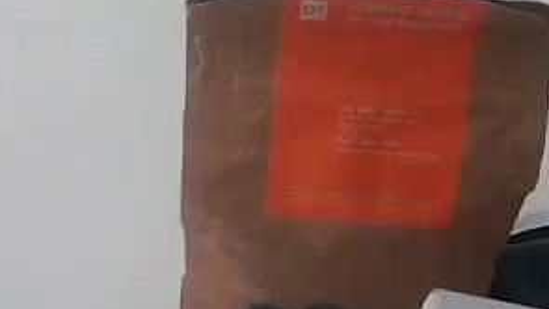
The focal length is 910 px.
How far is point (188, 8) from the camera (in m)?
0.291
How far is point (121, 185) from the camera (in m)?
0.473
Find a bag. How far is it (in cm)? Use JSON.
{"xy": [363, 123], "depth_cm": 30.6}
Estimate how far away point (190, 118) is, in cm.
30.6
